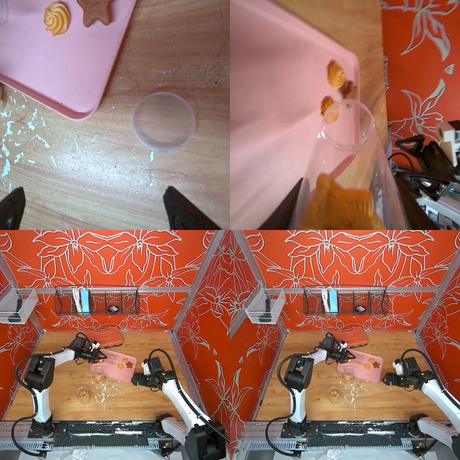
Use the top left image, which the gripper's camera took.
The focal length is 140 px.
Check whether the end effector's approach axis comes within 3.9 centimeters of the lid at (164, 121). No.
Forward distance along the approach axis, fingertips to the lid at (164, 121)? 8.5 centimeters.
